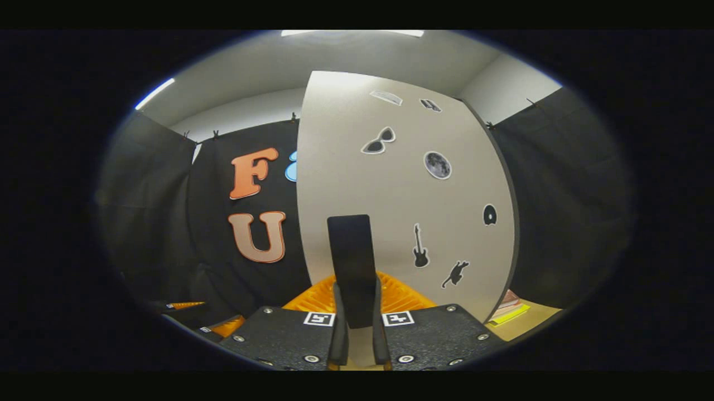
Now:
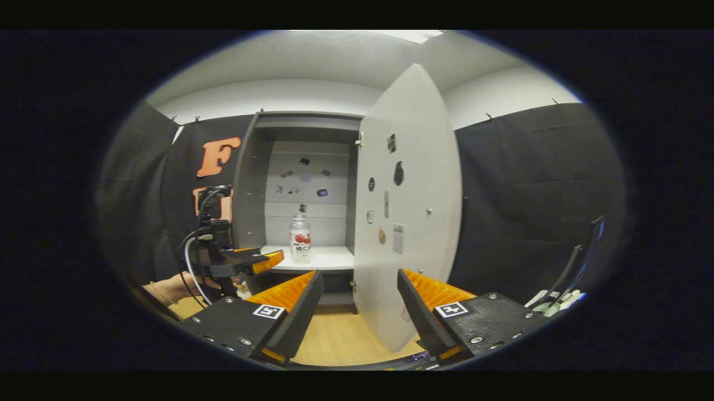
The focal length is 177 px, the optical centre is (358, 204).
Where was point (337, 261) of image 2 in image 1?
hidden
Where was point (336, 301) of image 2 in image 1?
hidden
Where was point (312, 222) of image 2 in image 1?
hidden
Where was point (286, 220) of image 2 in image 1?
hidden
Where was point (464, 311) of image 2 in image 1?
on the gripper
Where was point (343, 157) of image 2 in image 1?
hidden
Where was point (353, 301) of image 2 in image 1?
hidden
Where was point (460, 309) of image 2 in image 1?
on the gripper
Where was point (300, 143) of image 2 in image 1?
hidden
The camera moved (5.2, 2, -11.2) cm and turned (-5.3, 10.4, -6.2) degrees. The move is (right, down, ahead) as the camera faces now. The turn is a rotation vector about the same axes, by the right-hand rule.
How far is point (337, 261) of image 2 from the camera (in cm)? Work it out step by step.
Match in image 1: hidden, so can't triangulate
Depth ≈ 65.0 cm
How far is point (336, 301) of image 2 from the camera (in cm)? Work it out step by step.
Match in image 1: hidden, so can't triangulate
Depth ≈ 62.3 cm
